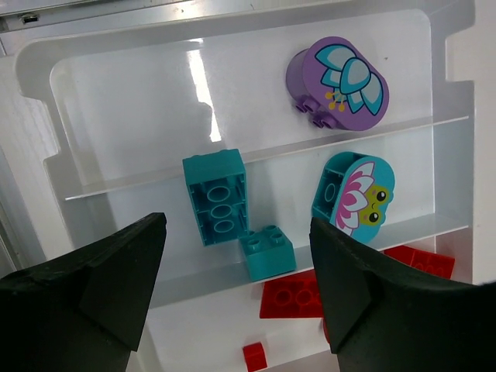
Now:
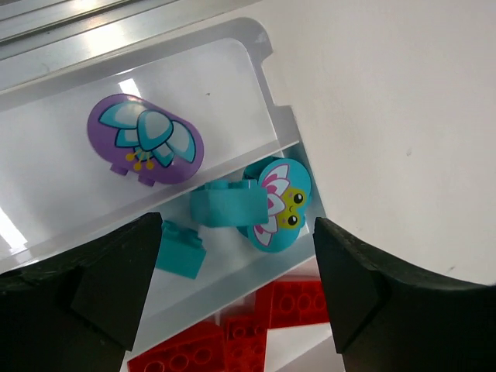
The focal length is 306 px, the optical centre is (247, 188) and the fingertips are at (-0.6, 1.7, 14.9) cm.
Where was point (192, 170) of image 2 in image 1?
[372, 122]
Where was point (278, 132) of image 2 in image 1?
[435, 109]
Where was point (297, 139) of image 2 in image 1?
[466, 115]
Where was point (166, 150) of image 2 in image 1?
[358, 98]
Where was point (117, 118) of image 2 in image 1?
[329, 57]
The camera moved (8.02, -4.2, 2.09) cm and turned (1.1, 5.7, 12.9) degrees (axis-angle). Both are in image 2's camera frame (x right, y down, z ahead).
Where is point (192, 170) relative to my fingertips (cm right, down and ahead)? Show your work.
Same point in image 1: (372, 122)
Lens distortion: small
With the camera's turn undone = (372, 122) rotated by (-1.1, -5.7, -12.9) degrees = (321, 108)
Disparity in x = 321 − 192 = 129 px
Pixels from centre = 321 − 247 = 74 px
Depth = (focal length × move right − pixels from centre × move ahead) / disparity = (306 × 8.02 − 74 × 2.09) / 129 = (2454.12 − 154.66) / 129 = 2299.46 / 129 = 17.8 cm
Right of the camera = (x − centre x) × depth / focal length = (192 − 247) × 17.8 / 306 = -3.2 cm
Down from the camera = (y − centre y) × depth / focal length = (170 − 188) × 17.8 / 306 = -1.0 cm
Offset = (right, down, depth) − fingertips = (-3.2, -1.0, 17.8) − (-0.6, 1.7, 14.9) = (-2.6, -2.7, 2.9) cm
Between the fingers? no
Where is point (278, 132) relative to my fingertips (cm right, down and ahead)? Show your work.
Same point in image 1: (435, 109)
Lens distortion: small
With the camera's turn undone = (435, 109) rotated by (-1.1, -5.7, -12.9) degrees = (375, 85)
Disparity in x = 375 − 278 = 97 px
Pixels from centre = 375 − 247 = 128 px
Depth = (focal length × move right − pixels from centre × move ahead) / disparity = (306 × 8.02 − 128 × 2.09) / 97 = (2454.12 − 267.52) / 97 = 2186.6 / 97 = 22.5 cm
Right of the camera = (x − centre x) × depth / focal length = (278 − 247) × 22.5 / 306 = 2.3 cm
Down from the camera = (y − centre y) × depth / focal length = (132 − 188) × 22.5 / 306 = -4.1 cm
Offset = (right, down, depth) − fingertips = (2.3, -4.1, 22.5) − (-0.6, 1.7, 14.9) = (2.9, -5.8, 7.6) cm
Between the fingers? no
